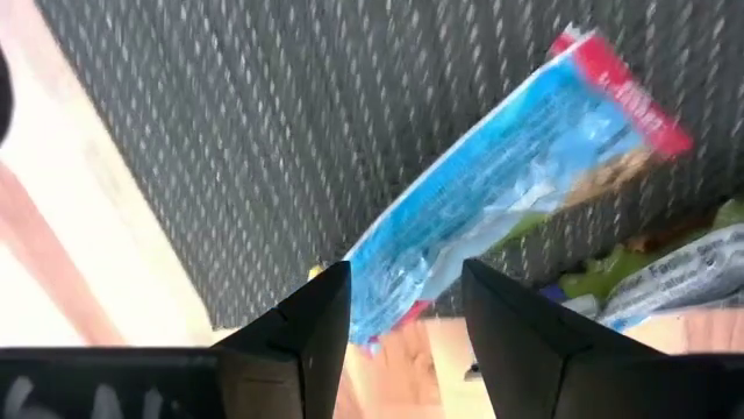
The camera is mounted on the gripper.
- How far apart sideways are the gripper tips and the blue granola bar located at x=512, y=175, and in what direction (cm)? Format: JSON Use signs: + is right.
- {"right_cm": 3.0}
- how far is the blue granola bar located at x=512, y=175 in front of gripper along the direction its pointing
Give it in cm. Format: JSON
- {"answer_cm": 1.1}
